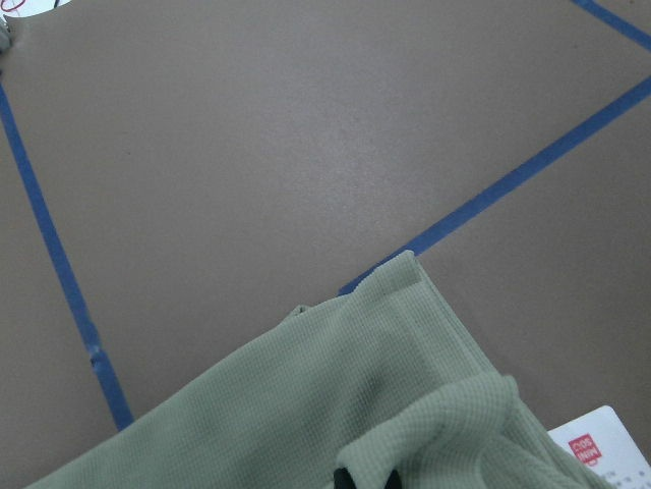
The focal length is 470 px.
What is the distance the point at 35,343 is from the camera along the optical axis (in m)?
0.287

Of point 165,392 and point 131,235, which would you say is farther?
point 131,235

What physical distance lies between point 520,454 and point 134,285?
23.1cm

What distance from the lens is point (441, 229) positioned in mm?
273

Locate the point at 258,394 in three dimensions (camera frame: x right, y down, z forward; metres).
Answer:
(-0.035, 0.079, 0.246)

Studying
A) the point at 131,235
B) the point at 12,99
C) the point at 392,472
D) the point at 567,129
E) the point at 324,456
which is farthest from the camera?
the point at 12,99

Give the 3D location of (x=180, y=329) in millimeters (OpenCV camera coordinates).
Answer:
(-85, 51, 275)

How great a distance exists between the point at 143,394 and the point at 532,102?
0.962 ft

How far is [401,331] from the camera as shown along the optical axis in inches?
9.68

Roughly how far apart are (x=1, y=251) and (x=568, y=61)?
40.5 centimetres

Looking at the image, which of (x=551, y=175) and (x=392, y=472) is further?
(x=551, y=175)

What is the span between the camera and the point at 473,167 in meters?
0.287

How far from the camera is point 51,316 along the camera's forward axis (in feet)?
0.964

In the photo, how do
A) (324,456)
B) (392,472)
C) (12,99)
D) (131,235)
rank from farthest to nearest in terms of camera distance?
(12,99)
(131,235)
(324,456)
(392,472)

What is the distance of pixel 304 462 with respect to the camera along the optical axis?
22.7cm

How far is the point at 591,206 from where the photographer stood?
0.263m

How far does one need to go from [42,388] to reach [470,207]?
0.271 metres

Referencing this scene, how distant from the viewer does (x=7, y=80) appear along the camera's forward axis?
1.341ft

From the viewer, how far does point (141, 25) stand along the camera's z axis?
40.8cm

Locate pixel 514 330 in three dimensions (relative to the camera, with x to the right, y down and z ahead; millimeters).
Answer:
(96, 45, 241)

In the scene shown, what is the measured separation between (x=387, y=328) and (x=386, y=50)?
0.686 feet

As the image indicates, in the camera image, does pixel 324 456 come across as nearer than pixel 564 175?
Yes
